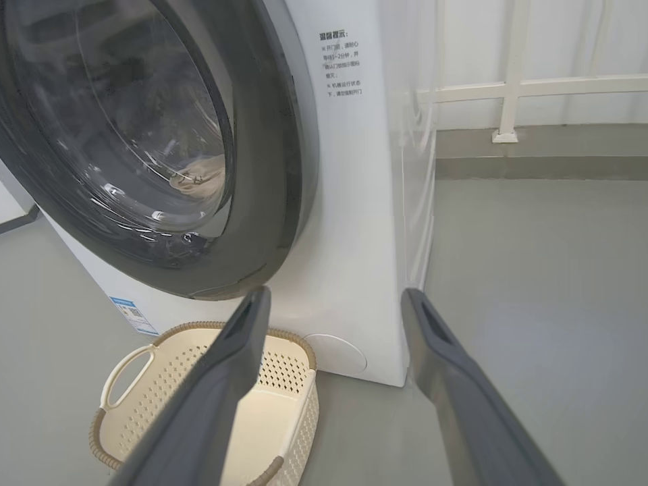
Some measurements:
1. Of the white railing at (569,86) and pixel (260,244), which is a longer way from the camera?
The white railing at (569,86)
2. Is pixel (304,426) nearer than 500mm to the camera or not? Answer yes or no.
Yes
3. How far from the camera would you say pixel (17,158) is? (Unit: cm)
About 42.9cm
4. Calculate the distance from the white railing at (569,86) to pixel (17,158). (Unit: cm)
About 121.6cm
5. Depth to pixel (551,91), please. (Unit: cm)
About 90.2cm
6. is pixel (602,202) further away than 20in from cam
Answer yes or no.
Yes
